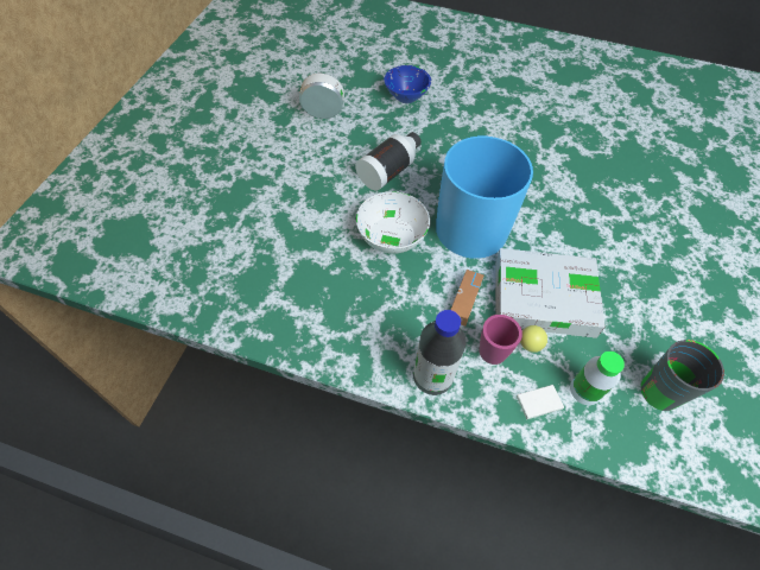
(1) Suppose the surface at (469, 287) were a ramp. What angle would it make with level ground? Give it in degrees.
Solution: ~0°
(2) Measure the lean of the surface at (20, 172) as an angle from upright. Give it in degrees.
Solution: ~0°
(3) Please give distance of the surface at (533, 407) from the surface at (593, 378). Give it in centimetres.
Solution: ~9.2 cm
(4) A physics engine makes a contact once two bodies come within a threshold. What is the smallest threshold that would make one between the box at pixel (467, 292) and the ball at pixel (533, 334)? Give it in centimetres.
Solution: ~7.9 cm
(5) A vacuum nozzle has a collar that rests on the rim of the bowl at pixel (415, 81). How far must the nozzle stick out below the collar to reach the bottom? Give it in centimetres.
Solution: ~3.8 cm
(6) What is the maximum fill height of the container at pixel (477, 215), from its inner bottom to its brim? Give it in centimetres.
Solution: ~14.2 cm
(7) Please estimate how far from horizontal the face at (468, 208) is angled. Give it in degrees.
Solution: ~89°
